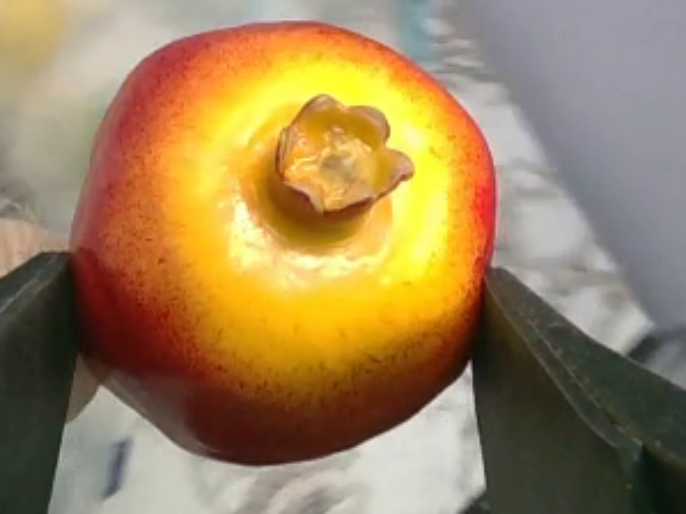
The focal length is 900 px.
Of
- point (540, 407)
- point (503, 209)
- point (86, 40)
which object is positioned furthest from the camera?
point (503, 209)

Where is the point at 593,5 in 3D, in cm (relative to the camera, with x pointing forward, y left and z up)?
(81.2, -22.8, 23.0)

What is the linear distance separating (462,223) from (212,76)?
42mm

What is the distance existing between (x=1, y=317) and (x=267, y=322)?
0.111ft

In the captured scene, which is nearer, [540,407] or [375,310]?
[540,407]

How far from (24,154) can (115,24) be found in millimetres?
131

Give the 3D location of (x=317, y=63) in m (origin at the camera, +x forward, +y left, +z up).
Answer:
(0.132, 0.004, 0.029)

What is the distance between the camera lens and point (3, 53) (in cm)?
42.8

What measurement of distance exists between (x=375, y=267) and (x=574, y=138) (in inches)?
30.91

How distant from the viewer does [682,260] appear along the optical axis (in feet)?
2.785

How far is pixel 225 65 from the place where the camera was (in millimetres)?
130

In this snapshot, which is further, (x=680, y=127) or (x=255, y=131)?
(x=680, y=127)

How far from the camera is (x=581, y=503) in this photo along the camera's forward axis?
0.089 metres

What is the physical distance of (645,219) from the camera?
85.6 centimetres

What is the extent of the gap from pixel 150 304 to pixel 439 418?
1.745ft

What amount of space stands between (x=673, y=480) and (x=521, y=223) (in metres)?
0.735

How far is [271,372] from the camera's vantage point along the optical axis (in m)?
0.122

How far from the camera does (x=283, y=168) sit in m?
0.117

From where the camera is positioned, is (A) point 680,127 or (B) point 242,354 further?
(A) point 680,127

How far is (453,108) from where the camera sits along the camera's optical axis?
14.1 cm

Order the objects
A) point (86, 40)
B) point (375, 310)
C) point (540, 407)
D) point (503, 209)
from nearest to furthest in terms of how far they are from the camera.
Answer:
point (540, 407), point (375, 310), point (86, 40), point (503, 209)

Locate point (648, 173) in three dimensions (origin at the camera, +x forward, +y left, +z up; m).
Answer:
(0.838, -0.282, 0.079)

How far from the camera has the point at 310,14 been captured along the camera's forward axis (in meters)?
0.728
